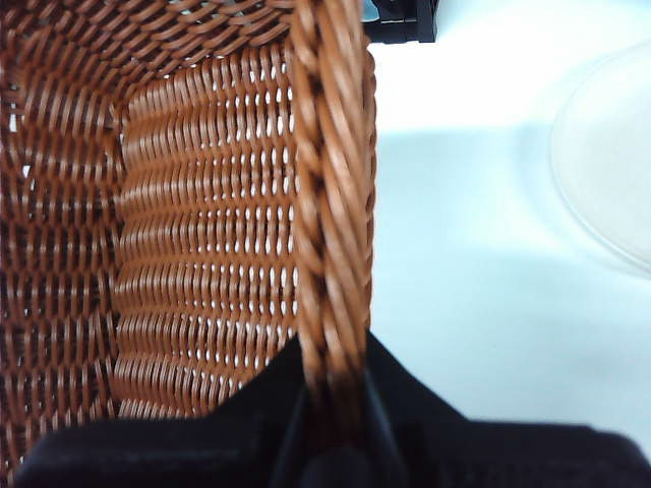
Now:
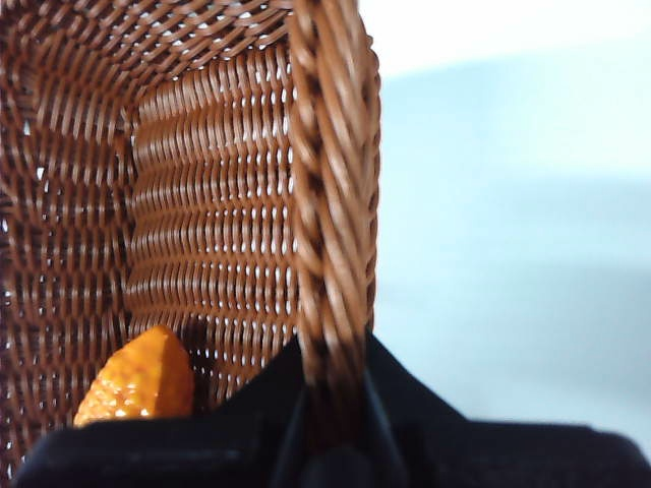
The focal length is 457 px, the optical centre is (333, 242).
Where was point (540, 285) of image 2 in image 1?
[396, 289]
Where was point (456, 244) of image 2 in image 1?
hidden
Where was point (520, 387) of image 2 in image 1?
hidden
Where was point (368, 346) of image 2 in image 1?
on the gripper
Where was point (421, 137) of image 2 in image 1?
hidden
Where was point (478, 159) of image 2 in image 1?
hidden
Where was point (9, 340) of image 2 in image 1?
out of view
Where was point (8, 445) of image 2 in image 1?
out of view
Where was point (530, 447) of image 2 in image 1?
on the gripper
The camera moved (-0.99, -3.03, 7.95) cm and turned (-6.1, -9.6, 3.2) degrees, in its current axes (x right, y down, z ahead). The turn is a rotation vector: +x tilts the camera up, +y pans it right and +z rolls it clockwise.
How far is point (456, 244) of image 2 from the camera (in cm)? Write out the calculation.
In image 1: hidden, so can't triangulate
Depth by eye ≈ 29.4 cm
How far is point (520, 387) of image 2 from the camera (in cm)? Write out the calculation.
In image 1: hidden, so can't triangulate
Depth by eye ≈ 25.4 cm
